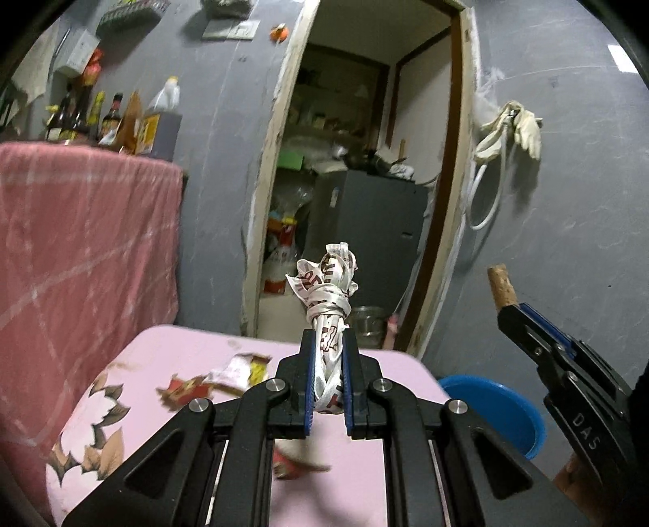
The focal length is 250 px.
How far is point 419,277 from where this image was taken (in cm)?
103.5

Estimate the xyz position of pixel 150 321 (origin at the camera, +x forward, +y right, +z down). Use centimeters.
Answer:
(41.1, -36.0, 9.9)

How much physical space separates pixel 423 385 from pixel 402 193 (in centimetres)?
105.9

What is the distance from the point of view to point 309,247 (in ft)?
5.032

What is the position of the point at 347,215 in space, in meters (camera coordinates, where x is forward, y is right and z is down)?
(1.124, 0.100, -0.266)

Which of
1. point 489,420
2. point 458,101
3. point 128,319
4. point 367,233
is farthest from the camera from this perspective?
point 367,233

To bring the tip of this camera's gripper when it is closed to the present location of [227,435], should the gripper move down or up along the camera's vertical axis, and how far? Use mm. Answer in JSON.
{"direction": "down", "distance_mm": 18}

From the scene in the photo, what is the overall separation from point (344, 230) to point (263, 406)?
111.0cm

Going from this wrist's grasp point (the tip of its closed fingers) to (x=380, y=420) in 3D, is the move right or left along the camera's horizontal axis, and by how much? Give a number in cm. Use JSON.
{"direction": "right", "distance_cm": 1.7}

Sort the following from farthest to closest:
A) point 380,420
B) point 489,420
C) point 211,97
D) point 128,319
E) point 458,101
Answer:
point 458,101, point 211,97, point 489,420, point 128,319, point 380,420

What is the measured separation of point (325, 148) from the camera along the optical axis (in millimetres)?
1821

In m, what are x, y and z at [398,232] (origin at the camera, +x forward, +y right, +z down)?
(1.232, 0.377, -0.206)

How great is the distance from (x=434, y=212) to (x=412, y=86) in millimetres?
1200

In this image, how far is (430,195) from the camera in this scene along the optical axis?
120.6 centimetres

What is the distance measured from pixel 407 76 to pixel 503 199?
142.6cm

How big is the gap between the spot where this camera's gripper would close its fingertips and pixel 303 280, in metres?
0.034

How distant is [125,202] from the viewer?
280 millimetres

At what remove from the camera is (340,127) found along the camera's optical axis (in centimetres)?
182.2

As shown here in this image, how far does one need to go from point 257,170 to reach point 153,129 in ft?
1.063

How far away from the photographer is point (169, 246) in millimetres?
510

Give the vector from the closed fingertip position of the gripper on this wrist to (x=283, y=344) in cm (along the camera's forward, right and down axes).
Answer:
(23.1, -6.3, 7.4)

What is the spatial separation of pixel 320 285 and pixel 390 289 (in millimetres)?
1237

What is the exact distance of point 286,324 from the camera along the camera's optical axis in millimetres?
1353

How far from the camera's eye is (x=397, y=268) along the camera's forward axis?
1290 mm

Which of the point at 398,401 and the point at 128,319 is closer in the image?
the point at 398,401

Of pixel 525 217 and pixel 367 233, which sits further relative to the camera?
pixel 367 233

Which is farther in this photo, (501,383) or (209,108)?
(501,383)
